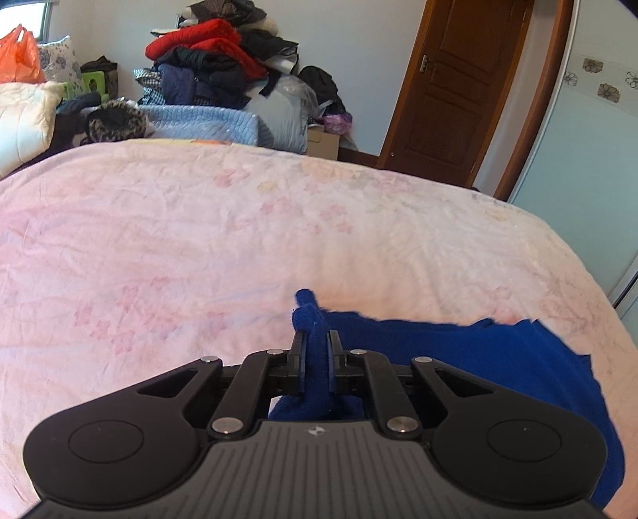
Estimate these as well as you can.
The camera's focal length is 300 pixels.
Operator: Checking: how far is pixel (495,73) from the blue knitted garment at (459,351)?
1) 269.2 centimeters
2) 168.3 centimeters
Robot: 1
Operator: distance camera the wooden door at (451,84)
1) 1101.9 centimeters
2) 343.1 centimeters
3) 191.5 centimeters
4) 614.9 centimeters
Robot: 3
Operator: Answer this for the image: the pink bed sheet at (199,240) closer to the camera than the blue knitted garment at (459,351)?
1) No
2) Yes
Robot: 1
Operator: How far does pixel (365,187) lie from the point of view of this shot?
1) 51.8 centimeters
2) 75.2 centimeters
Robot: 1
Operator: Tell which is farther away: pixel (495,73) or pixel (378,327).
1) pixel (495,73)
2) pixel (378,327)
Robot: 1
Operator: Does pixel (485,190) fall at a range of less than 100 centimeters from the camera?
1) Yes
2) No
Robot: 2
Operator: distance from pixel (147,304) to the pink bed sheet at (199,240)?
1) 7.0 centimeters
2) 4.6 centimeters
3) 10.6 centimeters
Robot: 3
